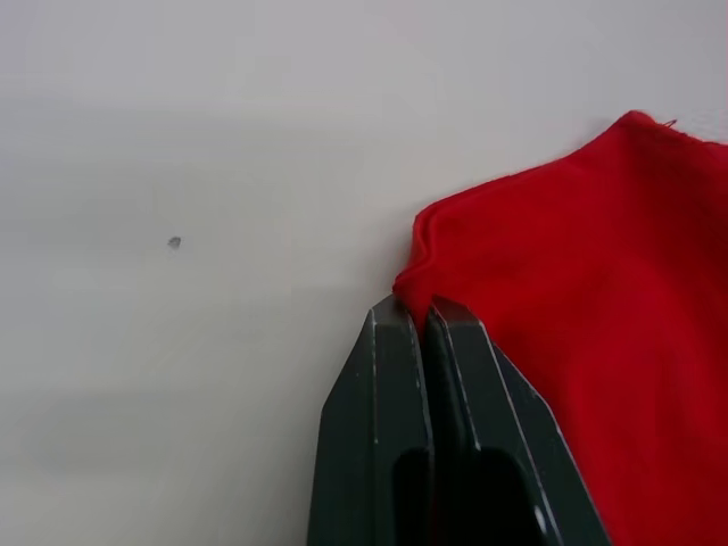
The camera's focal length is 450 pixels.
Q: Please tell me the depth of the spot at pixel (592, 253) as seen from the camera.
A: Around 11.2 centimeters.
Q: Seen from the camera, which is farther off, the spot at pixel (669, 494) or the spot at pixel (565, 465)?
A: The spot at pixel (669, 494).
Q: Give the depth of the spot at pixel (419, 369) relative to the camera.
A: Around 6.5 centimeters.
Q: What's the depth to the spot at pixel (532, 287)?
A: Around 10.2 centimeters.
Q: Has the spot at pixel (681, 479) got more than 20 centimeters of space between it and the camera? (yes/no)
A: No.
